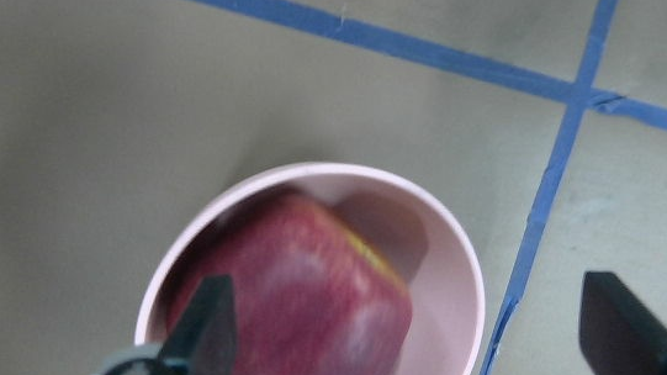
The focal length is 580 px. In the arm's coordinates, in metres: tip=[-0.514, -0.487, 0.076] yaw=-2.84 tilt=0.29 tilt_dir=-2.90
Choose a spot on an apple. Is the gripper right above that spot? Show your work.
Apple: at (322, 302)
Where the gripper would land: (341, 207)
Error right in the picture ≈ -0.015 m
Error up in the picture ≈ -0.022 m
Picture right, in the arm's axes = (cos(yaw), sin(yaw)) = (cos(-2.84), sin(-2.84)) = (-0.955, -0.297)
Picture up, in the arm's axes = (-sin(yaw), cos(yaw)) = (0.297, -0.955)
Move = error right * picture right + error up * picture up = -0.015 * (-0.955, -0.297) + (-0.022) * (0.297, -0.955) = (0.008, 0.025) m
New position = tip + move = (-0.514, -0.487) + (0.008, 0.025) = (-0.506, -0.462) m
Length of the move = sqrt(0.008^2 + 0.025^2) = 0.026 m
Lined up (within 0.02 m)? 0.026 >= 0.02, so no
